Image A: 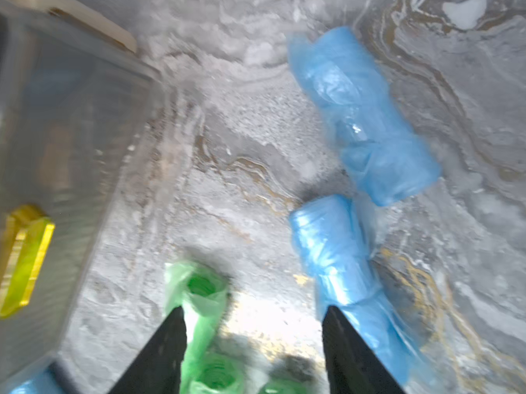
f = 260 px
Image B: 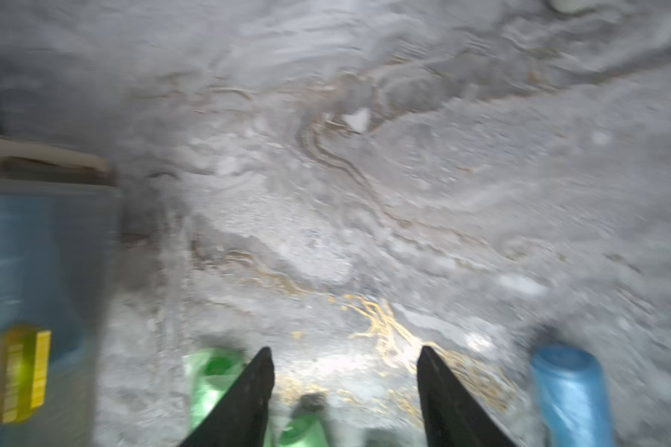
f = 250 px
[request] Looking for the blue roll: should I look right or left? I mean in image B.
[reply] right
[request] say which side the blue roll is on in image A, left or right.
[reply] right
